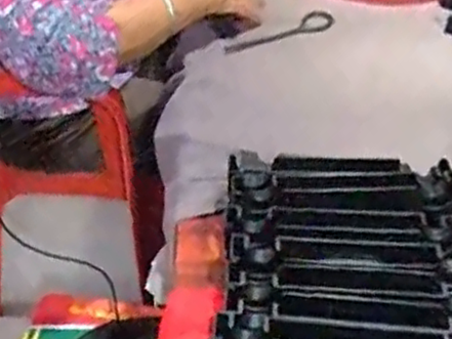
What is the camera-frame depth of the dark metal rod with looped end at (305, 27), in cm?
91.3
